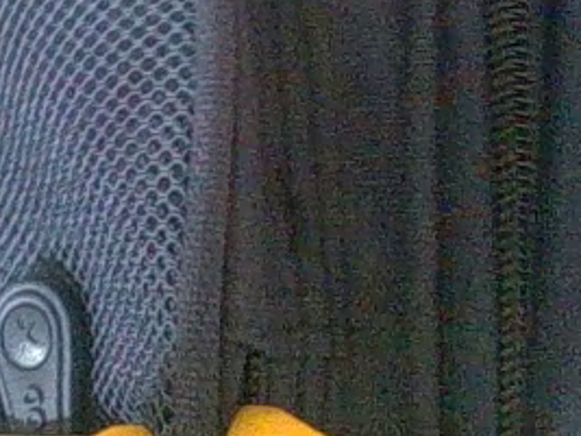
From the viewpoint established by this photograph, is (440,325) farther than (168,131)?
Yes

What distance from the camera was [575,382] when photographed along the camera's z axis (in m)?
0.12

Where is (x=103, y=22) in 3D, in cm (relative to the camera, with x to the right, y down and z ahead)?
(-2.3, -2.4, 10.1)

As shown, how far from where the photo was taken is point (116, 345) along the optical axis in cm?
10.0

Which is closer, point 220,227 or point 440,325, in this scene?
point 220,227

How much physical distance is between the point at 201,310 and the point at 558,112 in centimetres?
6.0

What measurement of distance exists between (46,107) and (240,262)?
0.111 feet

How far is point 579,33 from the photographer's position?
0.396 feet

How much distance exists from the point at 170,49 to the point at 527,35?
0.05m

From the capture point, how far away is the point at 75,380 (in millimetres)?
100

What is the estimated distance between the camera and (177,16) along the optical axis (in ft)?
0.32

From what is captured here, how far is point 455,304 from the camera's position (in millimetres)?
119

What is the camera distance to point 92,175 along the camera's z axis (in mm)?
102

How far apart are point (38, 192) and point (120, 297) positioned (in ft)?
0.06

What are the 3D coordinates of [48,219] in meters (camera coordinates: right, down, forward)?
(-0.030, 0.000, 0.106)

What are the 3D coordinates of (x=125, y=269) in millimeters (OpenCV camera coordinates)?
(-19, 6, 99)

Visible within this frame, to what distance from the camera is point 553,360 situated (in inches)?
4.75

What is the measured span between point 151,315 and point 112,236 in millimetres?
11

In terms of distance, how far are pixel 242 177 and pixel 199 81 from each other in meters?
0.01

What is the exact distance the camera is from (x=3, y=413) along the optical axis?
0.11 meters
